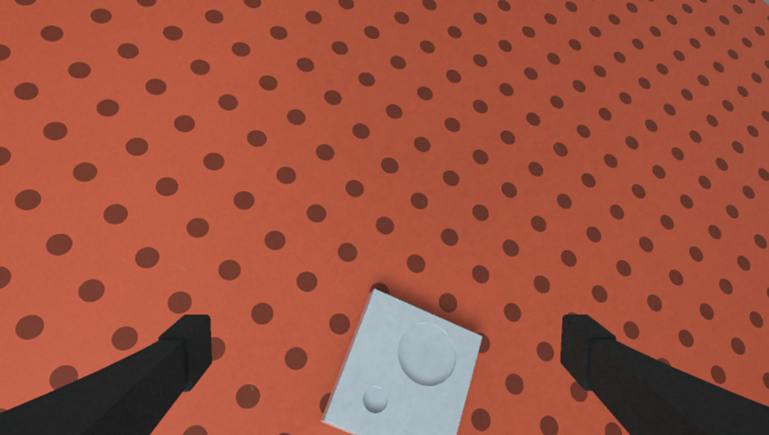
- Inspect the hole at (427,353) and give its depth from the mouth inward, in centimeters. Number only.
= 0.4
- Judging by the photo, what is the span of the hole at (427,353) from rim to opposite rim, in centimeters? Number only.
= 4.5
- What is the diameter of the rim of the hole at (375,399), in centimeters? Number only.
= 1.8
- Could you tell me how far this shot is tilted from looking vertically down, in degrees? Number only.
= 28
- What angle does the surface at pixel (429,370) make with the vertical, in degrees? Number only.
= 90
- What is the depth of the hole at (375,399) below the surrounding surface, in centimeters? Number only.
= 0.4
